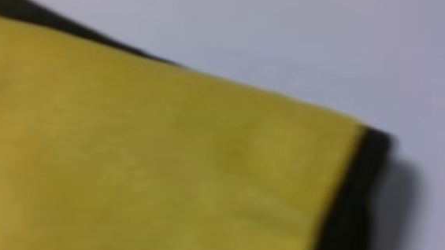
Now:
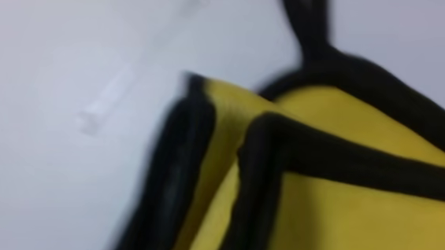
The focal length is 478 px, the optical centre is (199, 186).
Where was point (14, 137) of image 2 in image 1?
out of view
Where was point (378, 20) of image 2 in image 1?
out of view
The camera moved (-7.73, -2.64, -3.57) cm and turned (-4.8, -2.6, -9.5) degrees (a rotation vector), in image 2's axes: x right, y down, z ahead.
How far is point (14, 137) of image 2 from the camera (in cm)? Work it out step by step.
Same point in image 1: out of view, so can't triangulate
Estimated depth ≈ 23.9 cm
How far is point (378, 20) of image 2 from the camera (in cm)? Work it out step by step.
Same point in image 1: out of view, so can't triangulate
Estimated depth ≈ 20.7 cm
